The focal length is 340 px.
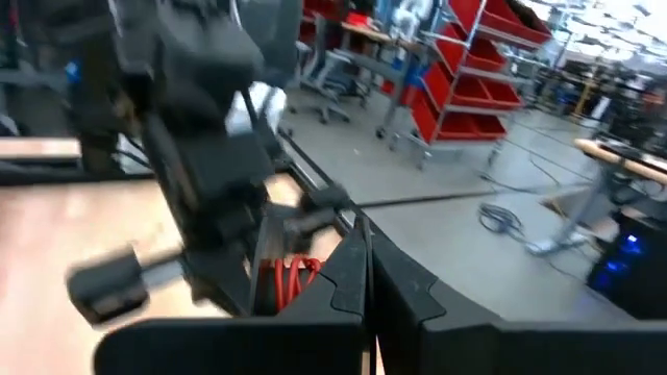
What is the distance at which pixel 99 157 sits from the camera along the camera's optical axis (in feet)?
1.879

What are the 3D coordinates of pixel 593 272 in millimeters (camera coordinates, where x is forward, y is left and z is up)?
(2039, -1572, -505)

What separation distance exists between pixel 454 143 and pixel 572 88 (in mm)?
2978

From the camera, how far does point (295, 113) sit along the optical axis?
12.170 feet

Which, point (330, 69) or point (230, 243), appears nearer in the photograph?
point (230, 243)

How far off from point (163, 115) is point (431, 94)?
3.117 meters

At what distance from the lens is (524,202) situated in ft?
9.757

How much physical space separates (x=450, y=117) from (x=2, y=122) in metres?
3.246

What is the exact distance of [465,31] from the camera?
271.5 cm

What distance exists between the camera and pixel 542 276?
6.680 ft

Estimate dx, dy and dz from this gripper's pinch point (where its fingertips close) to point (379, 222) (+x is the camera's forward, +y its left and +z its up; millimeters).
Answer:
(2052, -274, -192)

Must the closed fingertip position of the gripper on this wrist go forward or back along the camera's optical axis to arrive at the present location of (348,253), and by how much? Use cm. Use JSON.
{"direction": "back", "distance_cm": 2.2}

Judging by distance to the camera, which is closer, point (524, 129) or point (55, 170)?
point (55, 170)

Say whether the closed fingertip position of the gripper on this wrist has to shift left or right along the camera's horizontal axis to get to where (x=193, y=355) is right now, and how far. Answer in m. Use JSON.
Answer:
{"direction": "left", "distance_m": 0.026}

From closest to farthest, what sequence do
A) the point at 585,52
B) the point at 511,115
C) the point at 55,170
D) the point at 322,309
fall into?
the point at 322,309
the point at 55,170
the point at 511,115
the point at 585,52

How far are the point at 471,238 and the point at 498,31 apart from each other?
175.1cm

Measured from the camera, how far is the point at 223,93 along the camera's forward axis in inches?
8.46

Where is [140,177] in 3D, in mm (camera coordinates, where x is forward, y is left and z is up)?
(617, 359, 22)

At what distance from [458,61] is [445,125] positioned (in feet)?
1.907

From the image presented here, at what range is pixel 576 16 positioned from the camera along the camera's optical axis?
4563 millimetres

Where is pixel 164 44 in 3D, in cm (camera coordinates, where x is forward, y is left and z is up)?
(19.5, 9.9, 8.4)

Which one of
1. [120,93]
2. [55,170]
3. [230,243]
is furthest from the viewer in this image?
[55,170]

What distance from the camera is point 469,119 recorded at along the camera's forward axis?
329.9 cm

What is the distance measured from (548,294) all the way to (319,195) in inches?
83.64

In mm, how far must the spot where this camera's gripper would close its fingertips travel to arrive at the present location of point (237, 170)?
118

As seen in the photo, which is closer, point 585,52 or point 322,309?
point 322,309

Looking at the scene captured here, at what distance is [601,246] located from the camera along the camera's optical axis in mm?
2538
